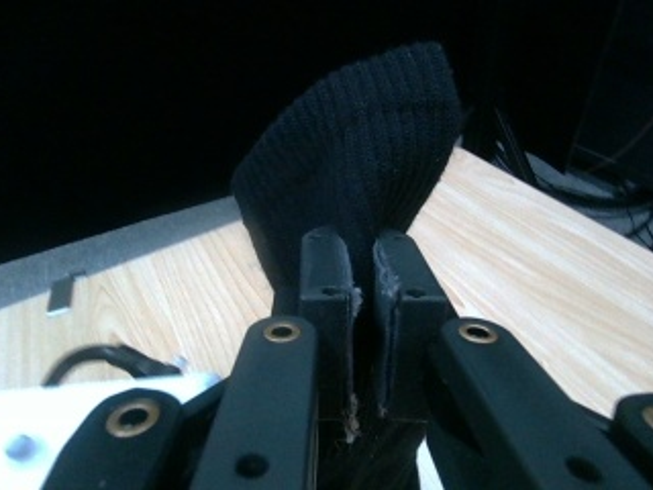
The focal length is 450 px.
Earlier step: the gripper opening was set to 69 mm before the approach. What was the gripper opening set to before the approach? The gripper opening was set to 69 mm.
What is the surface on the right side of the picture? A light wooden tabletop
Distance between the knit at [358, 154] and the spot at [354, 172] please 0.4 cm
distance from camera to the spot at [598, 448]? 5.0 cm
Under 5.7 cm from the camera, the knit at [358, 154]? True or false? False
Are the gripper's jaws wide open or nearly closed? Nearly closed
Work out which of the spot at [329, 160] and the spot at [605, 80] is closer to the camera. The spot at [329, 160]
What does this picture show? A black robotic gripper is in front of a light wooden table, with a dark ribbed knit item at its jaws.
